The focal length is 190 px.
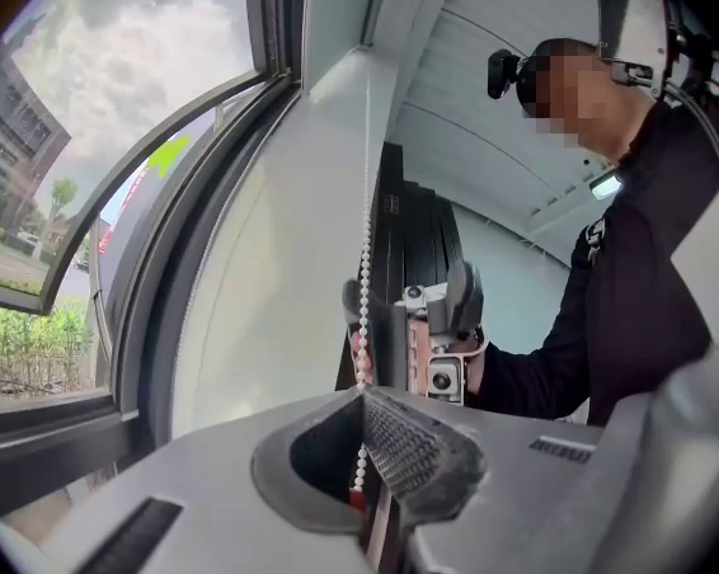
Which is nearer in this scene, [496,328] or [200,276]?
[200,276]

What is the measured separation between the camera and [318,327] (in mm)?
262

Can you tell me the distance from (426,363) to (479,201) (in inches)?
85.41

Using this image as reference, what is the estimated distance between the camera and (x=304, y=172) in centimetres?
32.6

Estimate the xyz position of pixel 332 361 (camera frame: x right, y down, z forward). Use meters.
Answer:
(-0.038, 0.104, 0.253)

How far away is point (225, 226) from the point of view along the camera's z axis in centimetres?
27.1

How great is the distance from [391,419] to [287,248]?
0.885ft

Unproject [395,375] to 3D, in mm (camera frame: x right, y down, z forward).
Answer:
(35, 85, 173)

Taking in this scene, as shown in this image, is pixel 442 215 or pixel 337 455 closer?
pixel 337 455

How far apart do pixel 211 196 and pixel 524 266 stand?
2690mm

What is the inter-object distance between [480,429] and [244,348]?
0.904 ft

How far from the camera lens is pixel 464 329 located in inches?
6.17

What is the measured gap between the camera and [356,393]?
0.096m

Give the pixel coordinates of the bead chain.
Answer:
(365, 292)

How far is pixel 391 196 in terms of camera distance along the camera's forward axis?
0.424 metres

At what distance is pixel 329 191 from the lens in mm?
324

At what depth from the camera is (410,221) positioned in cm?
55.2

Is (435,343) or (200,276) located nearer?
(435,343)
